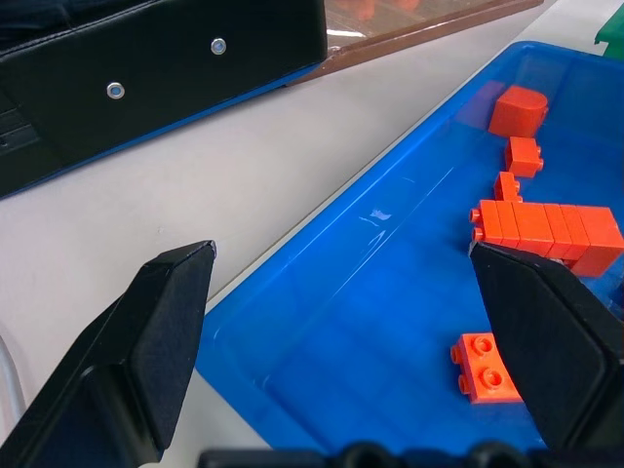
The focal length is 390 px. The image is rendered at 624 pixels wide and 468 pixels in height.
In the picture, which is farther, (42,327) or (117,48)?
(117,48)

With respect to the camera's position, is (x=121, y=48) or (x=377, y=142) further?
(x=377, y=142)

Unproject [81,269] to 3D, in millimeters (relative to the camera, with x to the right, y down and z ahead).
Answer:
(-140, 20, 230)

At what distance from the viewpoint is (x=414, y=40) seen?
400 millimetres

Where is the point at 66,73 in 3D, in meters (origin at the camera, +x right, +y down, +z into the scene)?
(-0.151, -0.100, 0.232)

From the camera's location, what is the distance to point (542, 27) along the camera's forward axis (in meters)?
0.423

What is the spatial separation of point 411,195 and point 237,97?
0.543 feet

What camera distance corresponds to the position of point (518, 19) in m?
0.439

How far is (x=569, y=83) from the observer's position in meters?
0.284

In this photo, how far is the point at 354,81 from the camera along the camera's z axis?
357 mm

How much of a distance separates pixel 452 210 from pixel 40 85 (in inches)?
10.57

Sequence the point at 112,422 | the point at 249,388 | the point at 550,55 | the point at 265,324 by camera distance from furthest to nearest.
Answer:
the point at 550,55
the point at 265,324
the point at 249,388
the point at 112,422

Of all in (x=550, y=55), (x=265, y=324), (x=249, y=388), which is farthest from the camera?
(x=550, y=55)

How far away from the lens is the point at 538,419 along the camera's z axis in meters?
0.074

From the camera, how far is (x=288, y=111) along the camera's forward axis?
0.326 m

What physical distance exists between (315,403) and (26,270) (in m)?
0.191

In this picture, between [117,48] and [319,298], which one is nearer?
[319,298]

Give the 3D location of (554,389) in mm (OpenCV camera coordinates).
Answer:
(44, 28, 69)

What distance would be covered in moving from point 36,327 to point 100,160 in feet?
0.459

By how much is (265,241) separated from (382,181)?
3.07 inches

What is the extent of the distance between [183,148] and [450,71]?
25.8cm

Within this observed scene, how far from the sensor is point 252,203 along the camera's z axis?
25.9 centimetres

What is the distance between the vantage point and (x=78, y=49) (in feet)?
0.752
